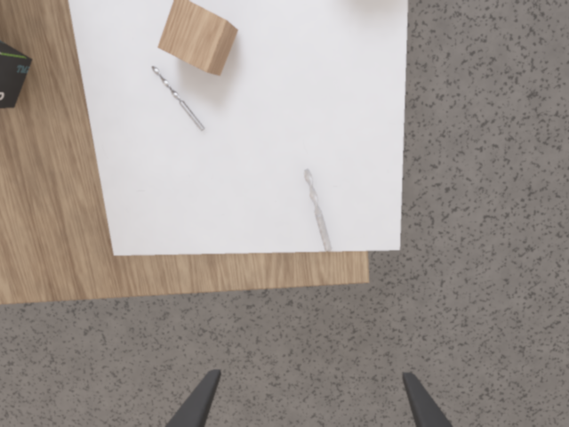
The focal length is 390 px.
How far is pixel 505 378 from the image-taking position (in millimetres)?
1255

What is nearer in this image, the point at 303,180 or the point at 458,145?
the point at 303,180

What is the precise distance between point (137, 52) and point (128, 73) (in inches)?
0.79

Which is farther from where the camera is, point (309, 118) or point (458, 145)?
point (458, 145)

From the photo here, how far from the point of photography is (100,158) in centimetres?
39.5

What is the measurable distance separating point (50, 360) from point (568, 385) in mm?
1744

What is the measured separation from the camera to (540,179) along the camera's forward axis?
1071 mm

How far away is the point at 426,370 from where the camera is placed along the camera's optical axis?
1.274 m

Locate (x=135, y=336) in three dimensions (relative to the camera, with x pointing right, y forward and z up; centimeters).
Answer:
(-48.6, 133.9, -40.5)

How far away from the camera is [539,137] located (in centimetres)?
104.1

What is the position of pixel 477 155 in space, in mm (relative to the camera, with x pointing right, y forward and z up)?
(549, 1071, 165)

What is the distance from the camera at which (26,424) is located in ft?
4.859

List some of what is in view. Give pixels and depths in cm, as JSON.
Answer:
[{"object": "cube", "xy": [197, 36], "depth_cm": 31.5}]

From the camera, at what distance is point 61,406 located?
4.738 ft

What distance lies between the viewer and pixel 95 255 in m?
0.428

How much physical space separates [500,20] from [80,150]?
1047mm

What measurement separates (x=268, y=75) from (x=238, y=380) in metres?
1.216
